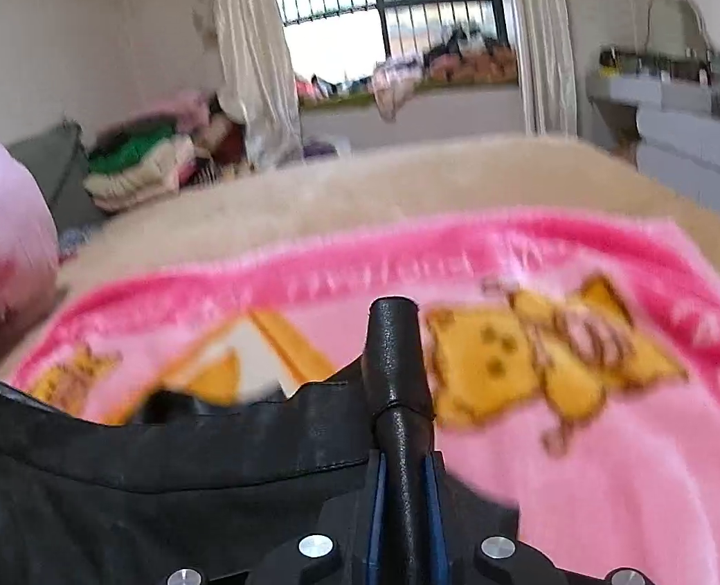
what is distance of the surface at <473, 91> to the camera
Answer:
About 2.412 m.
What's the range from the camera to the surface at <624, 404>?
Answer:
About 0.239 m.
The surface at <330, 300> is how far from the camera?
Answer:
About 0.481 m.
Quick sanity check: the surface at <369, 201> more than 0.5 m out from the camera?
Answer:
Yes.
